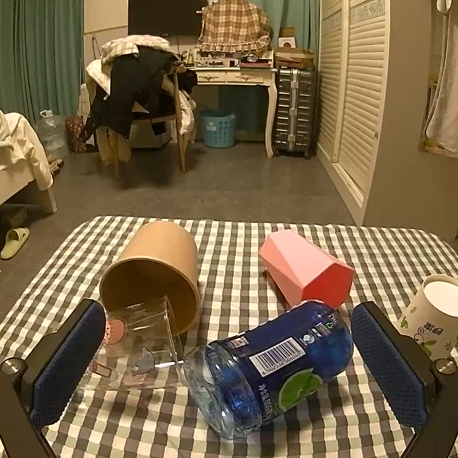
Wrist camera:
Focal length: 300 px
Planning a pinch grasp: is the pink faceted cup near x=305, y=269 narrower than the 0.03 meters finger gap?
No
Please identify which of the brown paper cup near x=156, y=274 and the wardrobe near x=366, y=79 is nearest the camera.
It looks like the brown paper cup is nearer.
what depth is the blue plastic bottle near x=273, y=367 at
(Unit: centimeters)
16.6 centimeters or so.
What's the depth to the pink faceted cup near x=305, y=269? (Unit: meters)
The depth is 0.265 meters.
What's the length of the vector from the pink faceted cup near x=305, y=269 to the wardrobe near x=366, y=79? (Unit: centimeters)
About 150.1 centimeters, straight-line.
